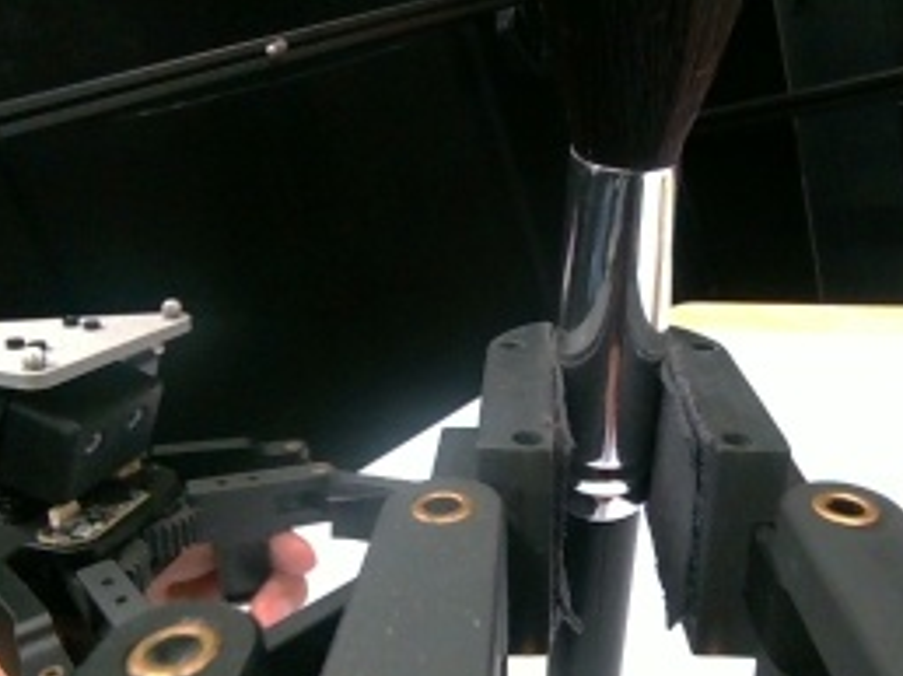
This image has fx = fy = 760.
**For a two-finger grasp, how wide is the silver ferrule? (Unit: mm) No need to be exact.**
12

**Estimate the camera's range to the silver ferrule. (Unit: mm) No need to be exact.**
84

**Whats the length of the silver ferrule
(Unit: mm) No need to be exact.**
43

